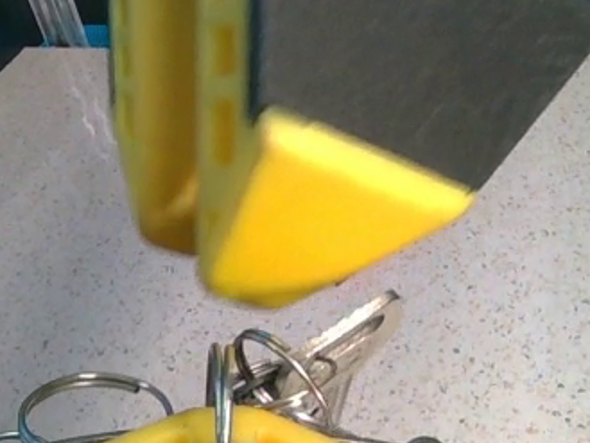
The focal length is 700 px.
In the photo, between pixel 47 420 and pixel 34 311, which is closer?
pixel 47 420

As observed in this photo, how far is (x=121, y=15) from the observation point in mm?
145

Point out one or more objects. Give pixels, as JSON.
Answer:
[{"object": "silvery blade", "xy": [348, 338]}]

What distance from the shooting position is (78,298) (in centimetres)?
49.8

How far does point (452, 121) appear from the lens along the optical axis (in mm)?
94

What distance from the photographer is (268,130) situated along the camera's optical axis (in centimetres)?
8.3

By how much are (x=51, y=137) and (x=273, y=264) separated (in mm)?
613

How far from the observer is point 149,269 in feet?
1.673

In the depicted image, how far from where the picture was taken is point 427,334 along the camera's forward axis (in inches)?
17.33

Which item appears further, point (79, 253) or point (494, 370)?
point (79, 253)

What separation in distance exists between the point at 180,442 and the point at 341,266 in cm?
3.5

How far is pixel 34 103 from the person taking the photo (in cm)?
71.7

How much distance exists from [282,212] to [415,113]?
0.84 inches

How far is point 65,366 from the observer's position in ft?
1.489

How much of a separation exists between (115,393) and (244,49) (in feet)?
1.270

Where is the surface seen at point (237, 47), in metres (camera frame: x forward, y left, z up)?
(0.089, 0.007, 0.022)

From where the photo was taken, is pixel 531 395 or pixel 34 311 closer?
pixel 531 395

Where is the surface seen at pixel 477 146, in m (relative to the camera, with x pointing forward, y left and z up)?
(0.097, -0.024, 0.010)
